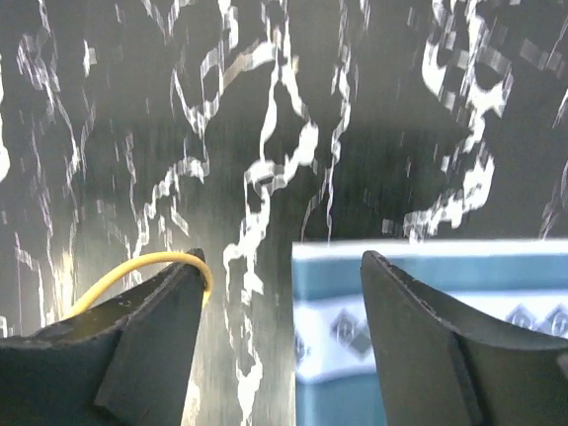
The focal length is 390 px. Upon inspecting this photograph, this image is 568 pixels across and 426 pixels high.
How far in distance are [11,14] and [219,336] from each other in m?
0.262

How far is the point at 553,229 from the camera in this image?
228 mm

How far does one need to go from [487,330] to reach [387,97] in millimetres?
190

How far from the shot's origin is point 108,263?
0.261 meters

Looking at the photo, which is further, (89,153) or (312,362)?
(89,153)

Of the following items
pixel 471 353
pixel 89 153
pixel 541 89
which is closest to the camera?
pixel 471 353

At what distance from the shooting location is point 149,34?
0.252m

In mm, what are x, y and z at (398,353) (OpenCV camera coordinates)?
(30, 37, 101)

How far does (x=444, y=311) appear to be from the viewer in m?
0.086

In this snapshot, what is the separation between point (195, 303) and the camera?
0.132m

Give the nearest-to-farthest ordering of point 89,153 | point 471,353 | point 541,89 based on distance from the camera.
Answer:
point 471,353, point 541,89, point 89,153

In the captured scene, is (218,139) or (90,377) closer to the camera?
(90,377)

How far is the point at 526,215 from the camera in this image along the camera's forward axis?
9.03 inches

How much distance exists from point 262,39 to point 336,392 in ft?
0.737

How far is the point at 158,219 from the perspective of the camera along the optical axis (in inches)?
10.07

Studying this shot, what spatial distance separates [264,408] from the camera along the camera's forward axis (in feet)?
0.826

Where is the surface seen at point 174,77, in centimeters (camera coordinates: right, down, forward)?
(-7.2, -8.8, 25.1)

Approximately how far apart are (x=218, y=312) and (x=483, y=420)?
20.7cm

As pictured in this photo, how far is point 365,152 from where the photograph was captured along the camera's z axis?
23.9 centimetres

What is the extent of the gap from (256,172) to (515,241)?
163 mm

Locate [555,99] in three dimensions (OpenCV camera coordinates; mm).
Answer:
(162, -68, 225)

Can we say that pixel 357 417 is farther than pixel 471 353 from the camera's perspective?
Yes

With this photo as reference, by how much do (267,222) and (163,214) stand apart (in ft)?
0.227
